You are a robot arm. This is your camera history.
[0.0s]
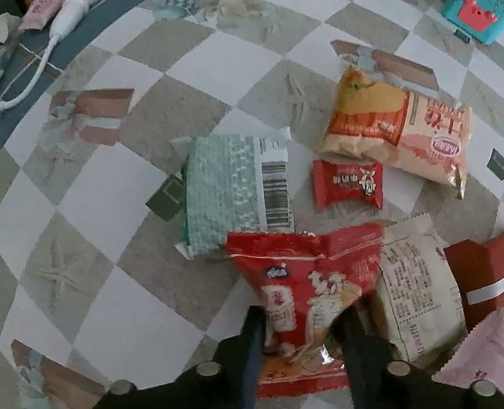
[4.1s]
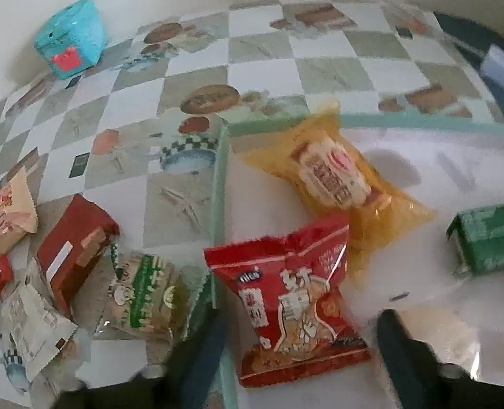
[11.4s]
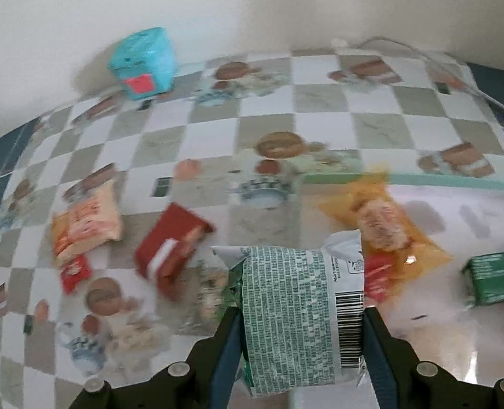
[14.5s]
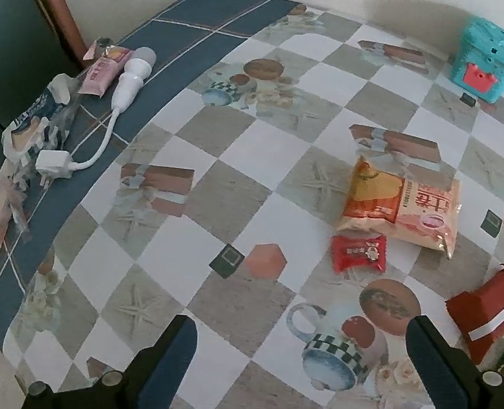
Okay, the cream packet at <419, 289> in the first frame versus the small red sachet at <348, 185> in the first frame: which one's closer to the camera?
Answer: The cream packet
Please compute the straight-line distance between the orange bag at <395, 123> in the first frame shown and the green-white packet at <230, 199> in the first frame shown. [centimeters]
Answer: Approximately 9.8 cm
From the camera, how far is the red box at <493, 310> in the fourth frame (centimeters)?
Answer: Approximately 15.0 cm
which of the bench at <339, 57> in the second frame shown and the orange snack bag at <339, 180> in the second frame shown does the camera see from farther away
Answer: The bench
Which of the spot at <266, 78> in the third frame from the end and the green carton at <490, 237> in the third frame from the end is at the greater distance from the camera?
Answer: The spot at <266, 78> in the third frame from the end
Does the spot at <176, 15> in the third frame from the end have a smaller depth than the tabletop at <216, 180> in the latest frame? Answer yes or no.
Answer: No
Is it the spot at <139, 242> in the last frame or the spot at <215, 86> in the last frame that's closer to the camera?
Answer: The spot at <139, 242> in the last frame
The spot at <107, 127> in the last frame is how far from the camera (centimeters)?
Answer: Approximately 34.3 cm
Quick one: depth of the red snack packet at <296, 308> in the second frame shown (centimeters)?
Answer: Approximately 12.1 cm
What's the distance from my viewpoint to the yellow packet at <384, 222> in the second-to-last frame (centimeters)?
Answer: Approximately 19.4 cm
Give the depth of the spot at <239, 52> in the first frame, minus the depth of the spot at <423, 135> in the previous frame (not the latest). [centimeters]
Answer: -8.5 cm
